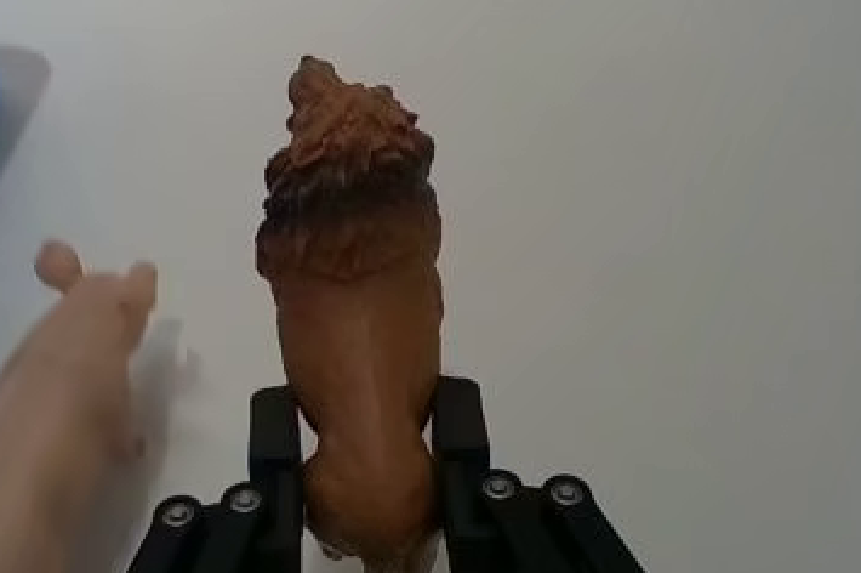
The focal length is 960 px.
1. Would a ruler show the brown doll as wider than 6 centimeters? True or false?
false
2. How far off is the brown doll from whoever took this picture in centimetres?
16.5 centimeters
3. Looking at this picture, how long is the brown doll in centimetres?
8.0 centimeters
